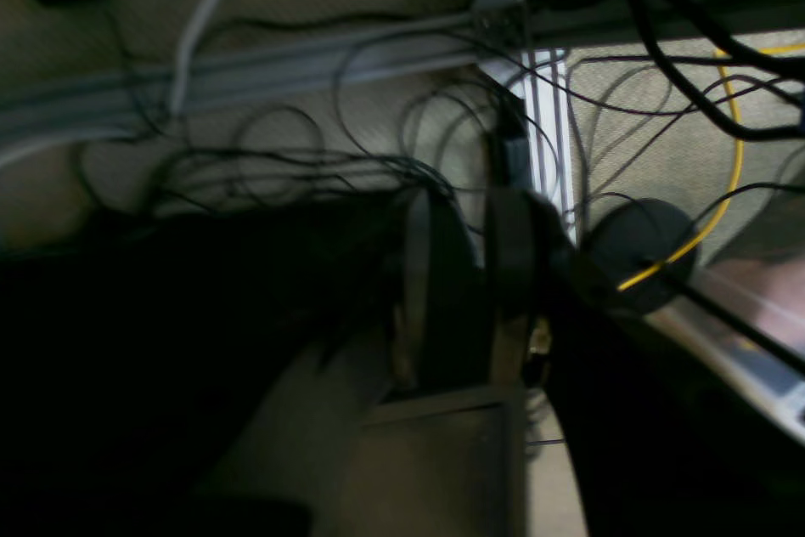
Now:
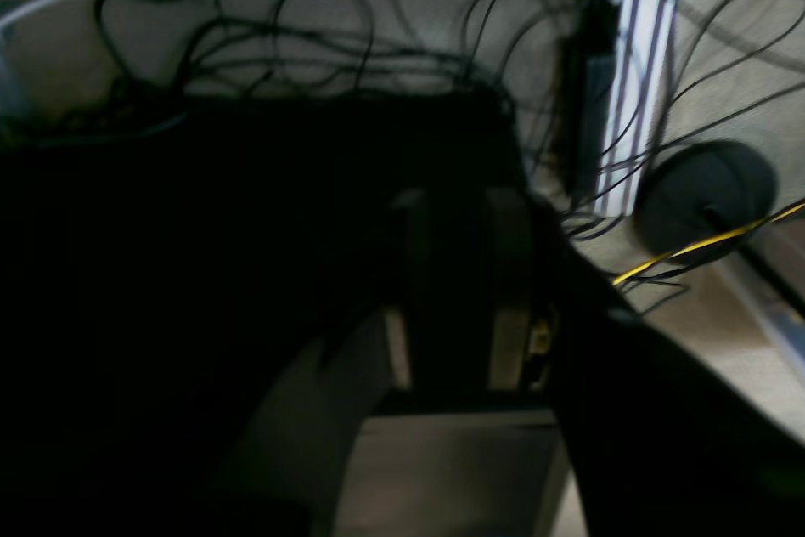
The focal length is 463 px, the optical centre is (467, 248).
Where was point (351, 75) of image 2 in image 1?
[307, 183]
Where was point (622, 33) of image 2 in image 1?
[530, 119]
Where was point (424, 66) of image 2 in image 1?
[370, 168]
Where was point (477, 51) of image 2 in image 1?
[415, 152]
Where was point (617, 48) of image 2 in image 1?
[529, 131]
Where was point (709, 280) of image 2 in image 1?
[663, 328]
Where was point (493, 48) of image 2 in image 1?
[428, 148]
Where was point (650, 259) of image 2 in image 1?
hidden
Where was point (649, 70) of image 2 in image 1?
[560, 146]
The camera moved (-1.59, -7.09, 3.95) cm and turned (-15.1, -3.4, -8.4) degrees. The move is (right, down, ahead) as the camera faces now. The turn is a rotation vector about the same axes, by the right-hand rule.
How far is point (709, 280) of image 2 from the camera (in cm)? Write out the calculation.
Same point in image 1: (663, 328)
Lens distortion: small
Without the rotation = (663, 328) rotated by (15.1, 3.4, 8.4) degrees = (687, 236)
Disparity in y = 236 - 280 = -44 px
Pixels from centre = 236 - 248 = -12 px
Depth = (focal length * move down - pixels from centre * move ahead) / disparity = (463 * (-7.09) - (-12) * 3.95) / (-44) = (-3282.67 - (-47.4)) / (-44) = -3235.27 / (-44) = 73.5 cm
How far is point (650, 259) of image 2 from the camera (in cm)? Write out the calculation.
Same point in image 1: hidden, so can't triangulate
Estimated depth ~ 73.7 cm
